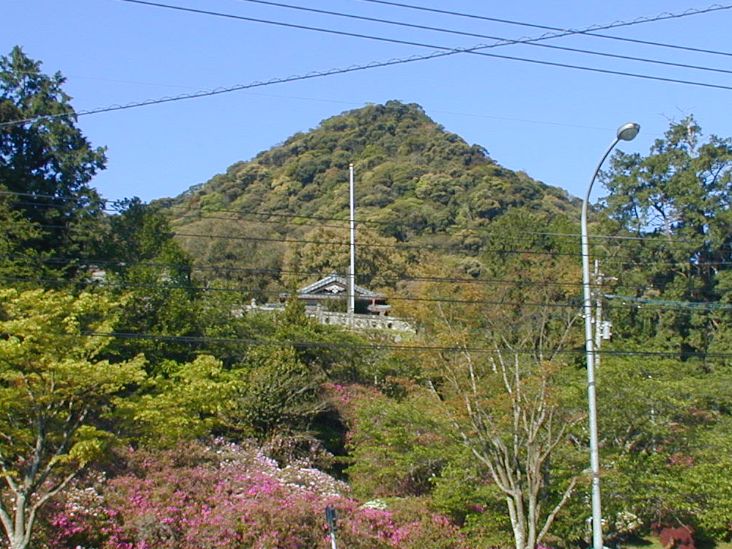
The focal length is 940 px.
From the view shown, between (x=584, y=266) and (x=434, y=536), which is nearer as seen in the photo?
(x=584, y=266)

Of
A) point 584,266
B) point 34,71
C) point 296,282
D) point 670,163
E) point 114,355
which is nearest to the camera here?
point 584,266

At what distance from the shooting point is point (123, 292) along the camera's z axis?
1369 inches

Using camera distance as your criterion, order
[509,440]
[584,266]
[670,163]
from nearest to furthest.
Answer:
[584,266]
[509,440]
[670,163]

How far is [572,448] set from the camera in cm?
2428

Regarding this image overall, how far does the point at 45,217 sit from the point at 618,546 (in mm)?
26682

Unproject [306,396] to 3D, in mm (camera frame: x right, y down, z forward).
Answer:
(-2204, 4586, 35273)

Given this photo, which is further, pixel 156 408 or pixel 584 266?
pixel 156 408

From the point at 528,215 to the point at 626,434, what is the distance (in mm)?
35654

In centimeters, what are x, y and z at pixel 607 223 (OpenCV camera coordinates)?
(1401, -297, 5387)

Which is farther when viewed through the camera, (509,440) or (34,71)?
(34,71)

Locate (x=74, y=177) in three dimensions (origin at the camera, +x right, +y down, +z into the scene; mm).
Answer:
(-12803, -4240, 42358)

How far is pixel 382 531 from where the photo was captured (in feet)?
84.9

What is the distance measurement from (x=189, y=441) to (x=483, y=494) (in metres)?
9.32

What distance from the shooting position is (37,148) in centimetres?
4165

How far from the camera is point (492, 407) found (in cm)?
2237

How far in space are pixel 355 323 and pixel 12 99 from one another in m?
18.4

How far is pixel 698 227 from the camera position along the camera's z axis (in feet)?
168

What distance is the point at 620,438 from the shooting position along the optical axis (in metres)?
27.2

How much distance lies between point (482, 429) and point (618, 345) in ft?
82.1

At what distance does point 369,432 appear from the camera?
31.1 m

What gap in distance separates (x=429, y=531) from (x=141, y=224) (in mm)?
26163

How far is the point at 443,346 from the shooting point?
2275 centimetres
